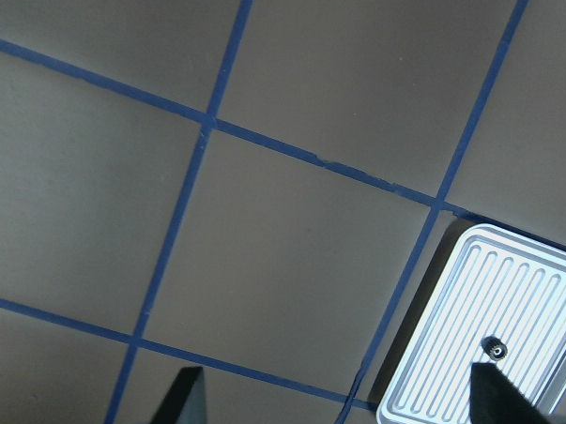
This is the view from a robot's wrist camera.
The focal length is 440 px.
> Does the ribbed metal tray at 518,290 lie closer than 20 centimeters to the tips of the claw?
no
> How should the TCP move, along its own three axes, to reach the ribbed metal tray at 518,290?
right by 22.0 centimeters / down by 5.4 centimeters / forward by 30.6 centimeters
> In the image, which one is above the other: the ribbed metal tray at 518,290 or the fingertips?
the ribbed metal tray at 518,290
